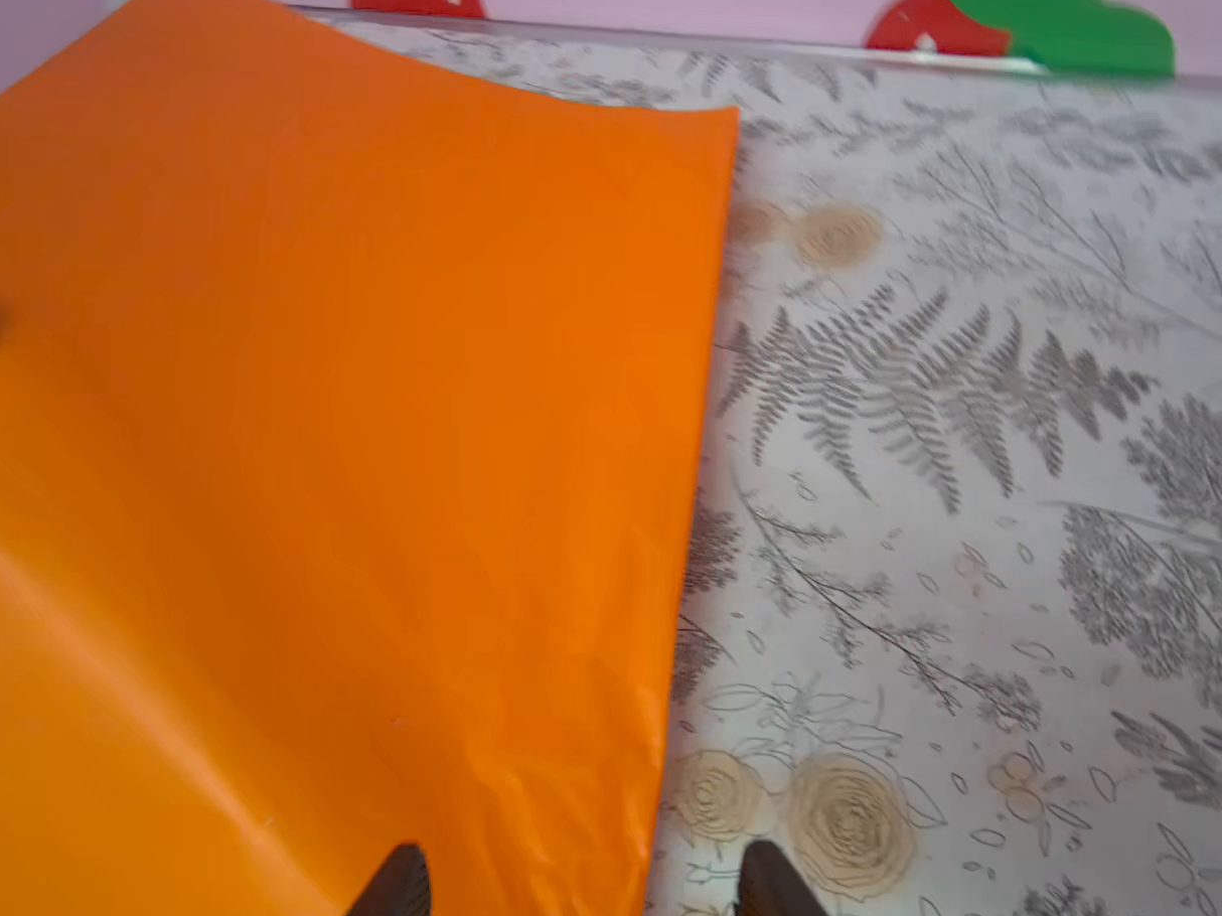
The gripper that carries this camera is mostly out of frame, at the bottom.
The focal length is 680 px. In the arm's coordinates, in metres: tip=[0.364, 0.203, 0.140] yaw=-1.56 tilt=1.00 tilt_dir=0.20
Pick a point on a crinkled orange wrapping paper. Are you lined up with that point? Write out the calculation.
Crinkled orange wrapping paper: pixel (375, 491)
Where the gripper would land, going straight down: (698, 889)
Offset right in the picture ≈ -0.090 m
Offset up in the picture ≈ 0.112 m
Picture right, in the arm's axes = (cos(yaw), sin(yaw)) = (cos(-1.56), sin(-1.56)) = (0.011, -1.000)
Picture up, in the arm's axes = (-sin(yaw), cos(yaw)) = (1.000, 0.011)
Move = offset right × picture right + offset up × picture up = -0.090 × (0.011, -1.000) + 0.112 × (1.000, 0.011) = (0.111, 0.091) m
Target = tip + move = (0.364, 0.203) + (0.111, 0.091) = (0.475, 0.294) m
Distance to move = √(0.111² + 0.091²) = 0.144 m
Lined up (within 0.02 m)? 0.144 ≥ 0.02, so no
